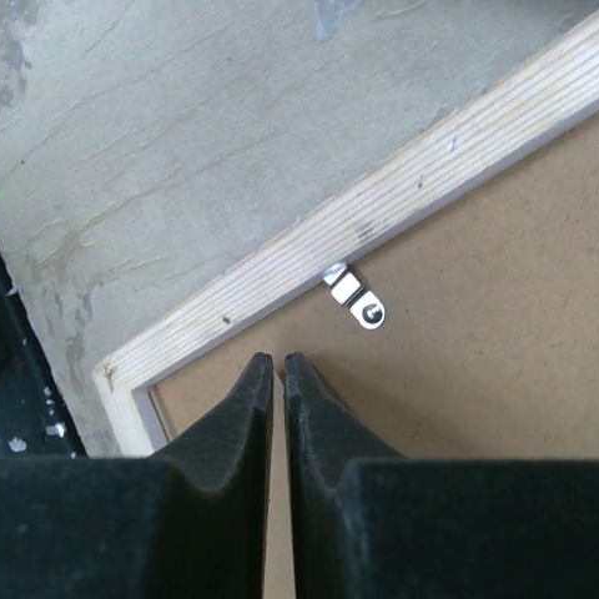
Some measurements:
gripper lateral delta to the metal clip at (350, 292):
Right: 19 mm.
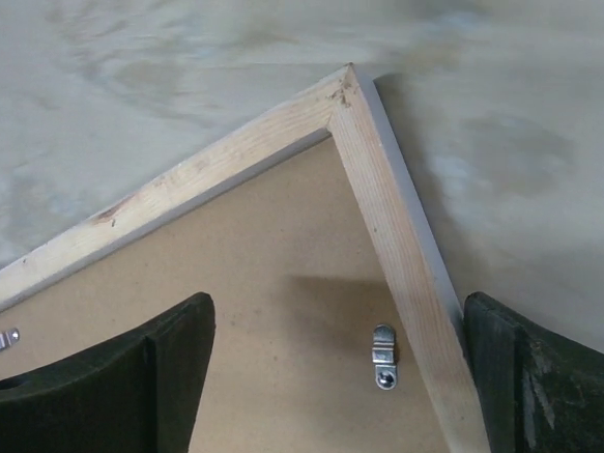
gripper lateral delta to the small metal clip at (6, 339):
Left: 195 mm.
